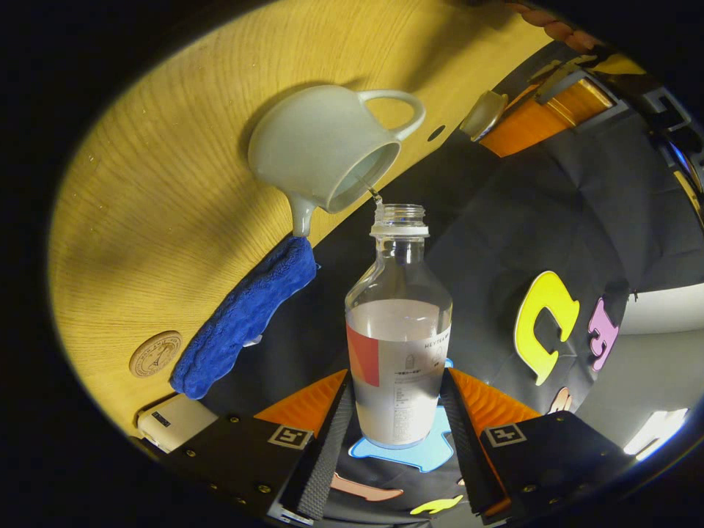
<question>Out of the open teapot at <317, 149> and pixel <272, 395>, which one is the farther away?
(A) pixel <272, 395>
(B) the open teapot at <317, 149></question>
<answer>(A)</answer>
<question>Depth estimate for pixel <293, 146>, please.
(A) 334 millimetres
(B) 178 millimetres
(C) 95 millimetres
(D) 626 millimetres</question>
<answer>(C)</answer>
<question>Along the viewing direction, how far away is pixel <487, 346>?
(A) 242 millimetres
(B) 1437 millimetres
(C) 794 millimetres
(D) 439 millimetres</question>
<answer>(D)</answer>
